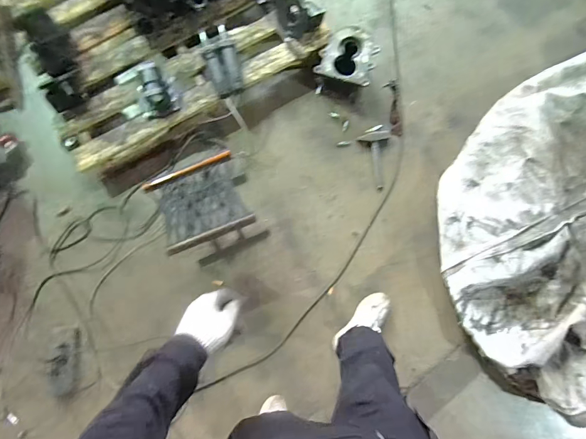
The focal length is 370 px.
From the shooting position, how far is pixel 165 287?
53.42 inches

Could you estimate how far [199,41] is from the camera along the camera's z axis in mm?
1386

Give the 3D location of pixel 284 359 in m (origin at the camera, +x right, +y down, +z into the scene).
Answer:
(-0.031, 0.504, 1.322)

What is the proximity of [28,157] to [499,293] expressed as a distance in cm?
177.6

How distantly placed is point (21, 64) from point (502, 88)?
1.94 metres

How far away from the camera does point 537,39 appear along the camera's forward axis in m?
1.61

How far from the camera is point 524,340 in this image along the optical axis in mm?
1149

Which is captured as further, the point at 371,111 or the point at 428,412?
the point at 371,111

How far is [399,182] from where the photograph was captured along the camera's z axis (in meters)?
1.45

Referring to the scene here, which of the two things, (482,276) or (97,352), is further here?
(97,352)

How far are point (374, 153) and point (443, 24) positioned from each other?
65.4 cm

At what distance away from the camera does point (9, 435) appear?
1286 mm

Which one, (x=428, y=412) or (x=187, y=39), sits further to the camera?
(x=187, y=39)

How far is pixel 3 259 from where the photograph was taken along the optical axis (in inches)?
53.72

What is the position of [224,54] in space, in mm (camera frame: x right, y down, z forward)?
(-253, -608, 1346)

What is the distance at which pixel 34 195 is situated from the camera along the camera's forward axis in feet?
4.60

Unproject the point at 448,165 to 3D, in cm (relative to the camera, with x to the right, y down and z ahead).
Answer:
(60.9, -21.0, 143.6)

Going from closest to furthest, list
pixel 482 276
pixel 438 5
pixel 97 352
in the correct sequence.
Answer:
pixel 482 276 → pixel 97 352 → pixel 438 5

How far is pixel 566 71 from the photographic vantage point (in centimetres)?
146.6

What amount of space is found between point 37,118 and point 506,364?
186.5cm

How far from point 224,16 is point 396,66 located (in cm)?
72.7

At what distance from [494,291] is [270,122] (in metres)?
1.02

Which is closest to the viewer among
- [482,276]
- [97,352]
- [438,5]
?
[482,276]
